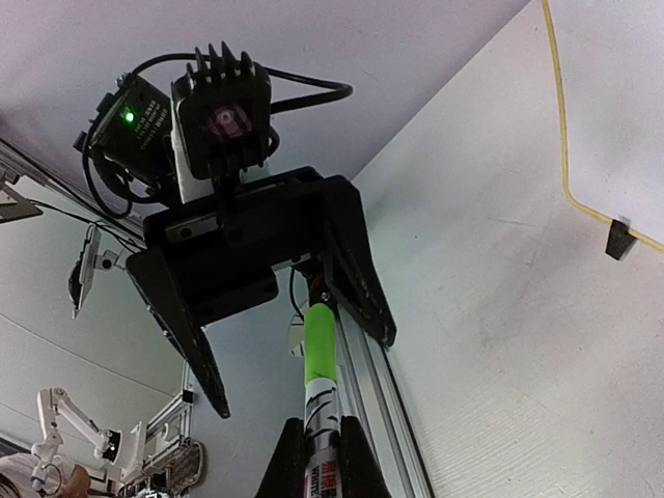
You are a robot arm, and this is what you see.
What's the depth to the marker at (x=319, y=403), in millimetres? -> 99mm
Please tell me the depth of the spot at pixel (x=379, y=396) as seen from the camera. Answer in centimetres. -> 37.4cm
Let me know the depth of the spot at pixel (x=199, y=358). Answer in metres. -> 0.131m
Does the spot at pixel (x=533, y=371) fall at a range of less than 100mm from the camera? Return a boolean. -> false
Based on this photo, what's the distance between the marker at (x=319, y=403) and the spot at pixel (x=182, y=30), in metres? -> 0.627m
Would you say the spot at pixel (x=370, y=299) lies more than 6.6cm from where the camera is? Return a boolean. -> true
